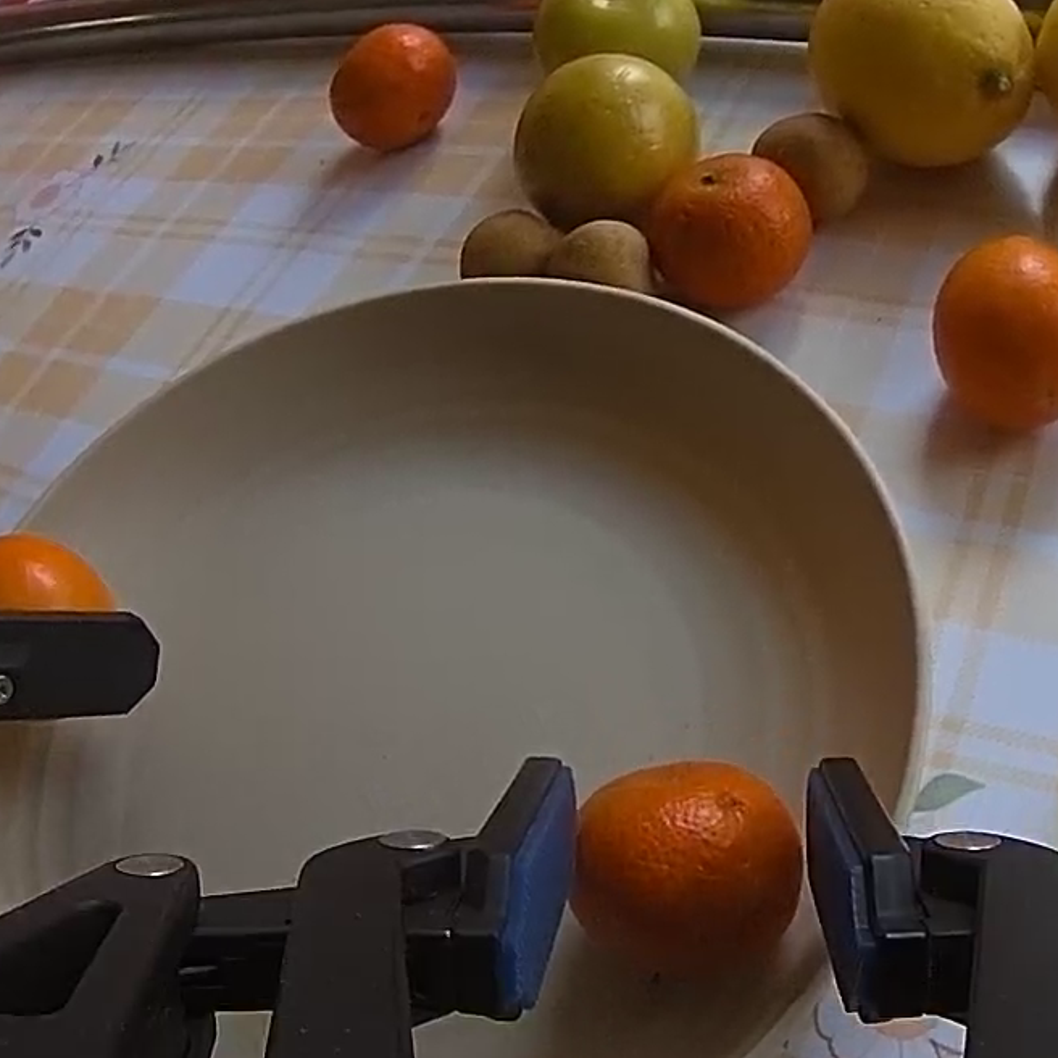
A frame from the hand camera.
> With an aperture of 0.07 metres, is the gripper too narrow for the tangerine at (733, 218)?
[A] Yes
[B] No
B
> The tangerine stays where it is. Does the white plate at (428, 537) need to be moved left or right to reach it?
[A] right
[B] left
A
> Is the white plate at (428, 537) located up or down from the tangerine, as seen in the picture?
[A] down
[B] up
A
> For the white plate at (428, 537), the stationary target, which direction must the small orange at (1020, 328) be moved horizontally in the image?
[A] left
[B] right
A
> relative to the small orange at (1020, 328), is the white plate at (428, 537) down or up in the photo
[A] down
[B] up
A
